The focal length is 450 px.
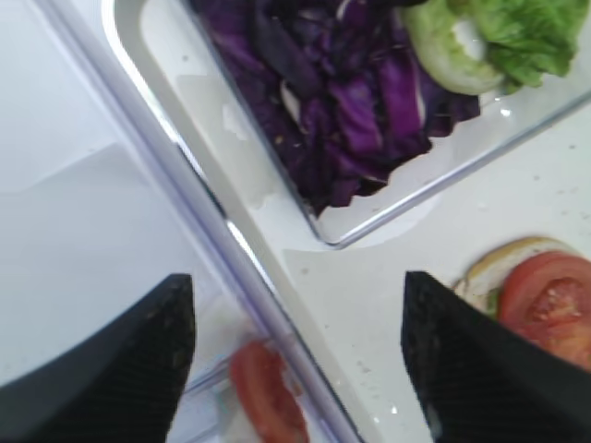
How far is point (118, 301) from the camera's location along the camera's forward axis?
226 mm

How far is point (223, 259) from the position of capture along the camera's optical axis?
233mm

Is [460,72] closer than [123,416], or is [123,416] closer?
[123,416]

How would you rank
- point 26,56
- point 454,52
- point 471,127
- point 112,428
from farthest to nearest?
1. point 471,127
2. point 454,52
3. point 26,56
4. point 112,428

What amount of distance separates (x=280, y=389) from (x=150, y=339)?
0.12 metres

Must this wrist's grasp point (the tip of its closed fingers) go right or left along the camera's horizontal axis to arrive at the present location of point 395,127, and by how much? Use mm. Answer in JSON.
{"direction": "right", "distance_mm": 45}

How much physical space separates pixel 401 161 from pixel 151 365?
0.16m

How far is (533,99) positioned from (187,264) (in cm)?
20.4

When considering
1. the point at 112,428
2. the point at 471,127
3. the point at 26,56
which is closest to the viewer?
the point at 112,428

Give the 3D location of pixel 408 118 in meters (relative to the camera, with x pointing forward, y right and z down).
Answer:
(0.210, 0.052, -0.038)

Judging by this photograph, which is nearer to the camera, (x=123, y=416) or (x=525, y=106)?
(x=123, y=416)

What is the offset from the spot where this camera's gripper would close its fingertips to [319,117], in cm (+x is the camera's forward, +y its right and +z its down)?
(8.4, 1.0, -6.5)

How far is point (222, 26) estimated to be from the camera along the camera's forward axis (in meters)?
0.18

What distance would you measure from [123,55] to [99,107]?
0.03 m

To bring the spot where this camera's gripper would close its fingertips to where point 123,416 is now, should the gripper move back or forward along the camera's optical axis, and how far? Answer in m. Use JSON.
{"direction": "back", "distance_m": 0.046}

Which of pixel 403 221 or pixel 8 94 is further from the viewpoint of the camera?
pixel 403 221

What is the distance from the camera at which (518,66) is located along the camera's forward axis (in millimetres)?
224

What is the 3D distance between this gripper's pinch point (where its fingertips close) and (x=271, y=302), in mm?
126

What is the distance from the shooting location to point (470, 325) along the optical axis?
0.287 ft

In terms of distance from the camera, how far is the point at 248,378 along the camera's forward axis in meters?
0.19

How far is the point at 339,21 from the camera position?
19.5 cm

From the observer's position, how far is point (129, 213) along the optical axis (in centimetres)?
21.8

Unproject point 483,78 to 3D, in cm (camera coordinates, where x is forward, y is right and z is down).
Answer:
(22.5, 9.2, -6.0)

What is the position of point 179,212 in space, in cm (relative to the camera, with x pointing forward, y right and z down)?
(22.3, -5.8, 0.6)

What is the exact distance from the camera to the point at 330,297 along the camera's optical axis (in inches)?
9.75

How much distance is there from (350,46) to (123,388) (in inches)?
6.48
